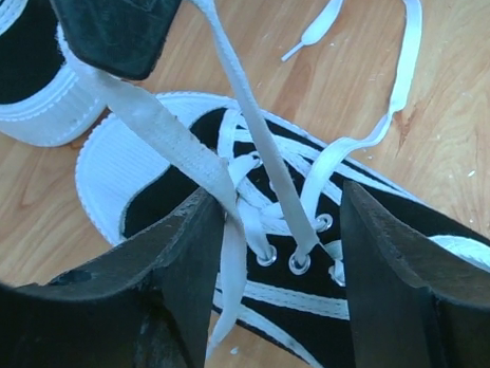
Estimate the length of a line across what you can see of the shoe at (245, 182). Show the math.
Physical size ≈ 13.5 cm
Edge pixels: (78, 193), (379, 174)
Size in the image = √((379 - 78)² + (193 - 174)²) = 302 px
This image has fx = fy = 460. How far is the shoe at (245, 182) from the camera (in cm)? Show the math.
Distance = focal length × physical size / size in the image = 460 × 13.5 / 302 = 20.6 cm
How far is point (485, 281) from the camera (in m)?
0.07
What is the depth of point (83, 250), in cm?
23.6
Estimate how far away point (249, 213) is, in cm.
18.8
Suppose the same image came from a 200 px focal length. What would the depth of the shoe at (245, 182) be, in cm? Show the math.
Distance = focal length × physical size / size in the image = 200 × 13.5 / 302 = 8.9 cm
